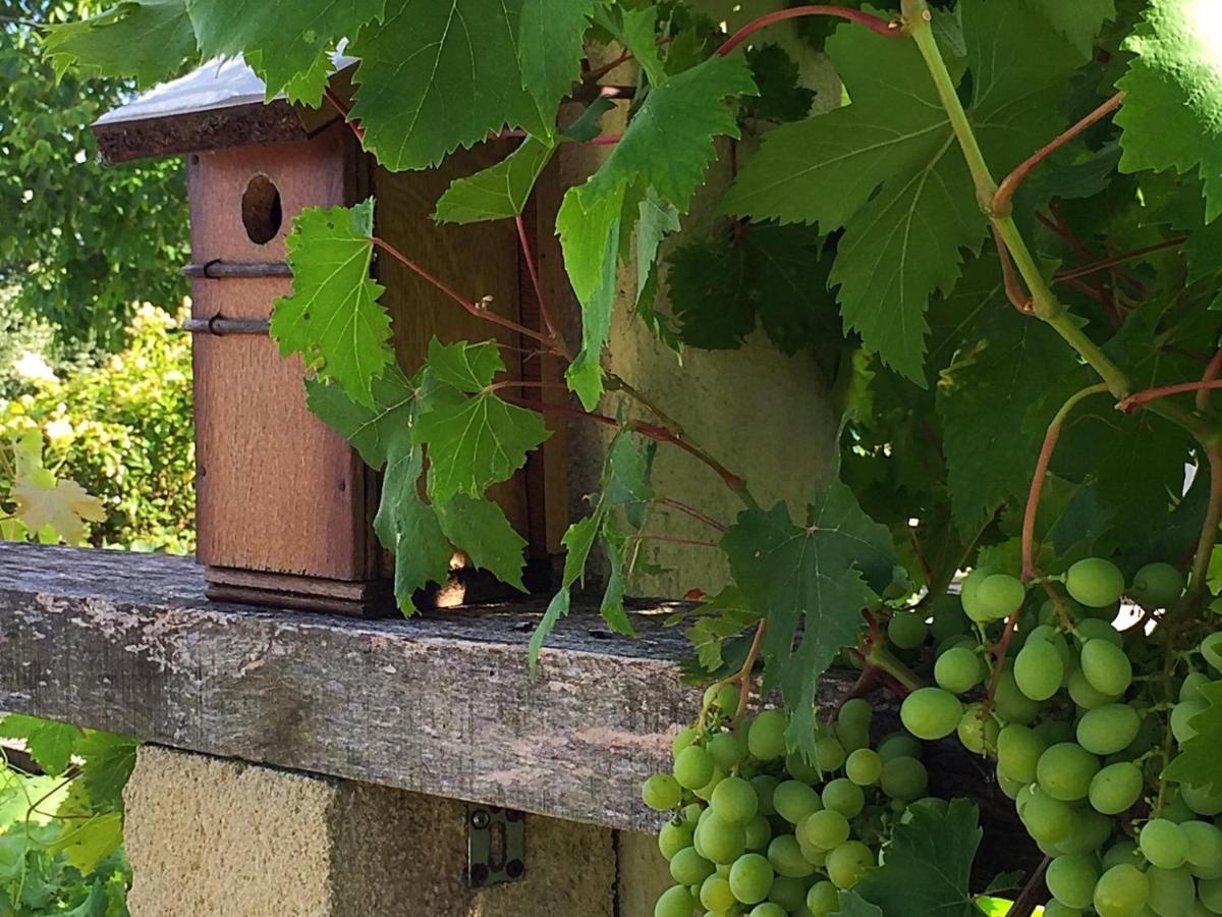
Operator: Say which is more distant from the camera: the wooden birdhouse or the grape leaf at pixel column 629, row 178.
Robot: wooden birdhouse
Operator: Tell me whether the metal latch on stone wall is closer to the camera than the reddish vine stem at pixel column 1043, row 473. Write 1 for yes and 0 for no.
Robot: 0
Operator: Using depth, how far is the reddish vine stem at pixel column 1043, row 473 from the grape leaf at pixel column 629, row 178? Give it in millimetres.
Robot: 186
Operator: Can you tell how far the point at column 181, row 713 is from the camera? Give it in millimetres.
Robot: 1143
